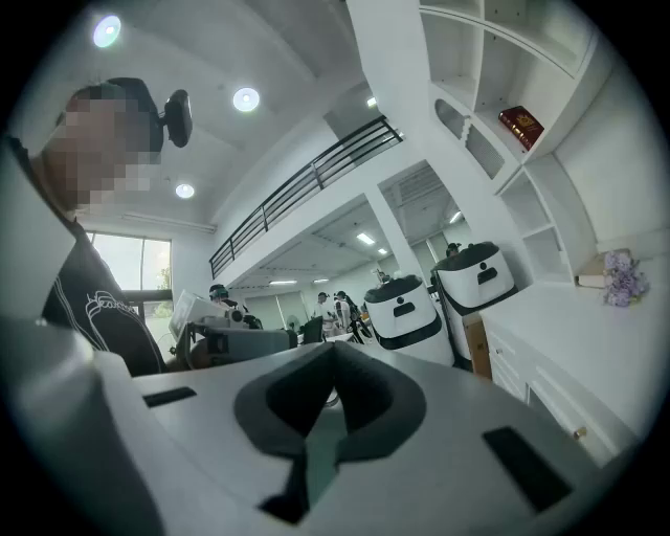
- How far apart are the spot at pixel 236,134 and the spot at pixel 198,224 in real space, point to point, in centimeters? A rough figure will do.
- Close to 305 cm.
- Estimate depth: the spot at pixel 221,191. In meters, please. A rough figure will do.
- The depth is 3.86 m.
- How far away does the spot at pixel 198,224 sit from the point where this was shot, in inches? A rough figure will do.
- That's 158 in.
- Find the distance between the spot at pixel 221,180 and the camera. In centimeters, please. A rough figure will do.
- Approximately 355 cm.
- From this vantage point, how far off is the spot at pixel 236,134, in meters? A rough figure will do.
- 2.59 m.
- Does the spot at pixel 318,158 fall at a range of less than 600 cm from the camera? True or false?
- True.
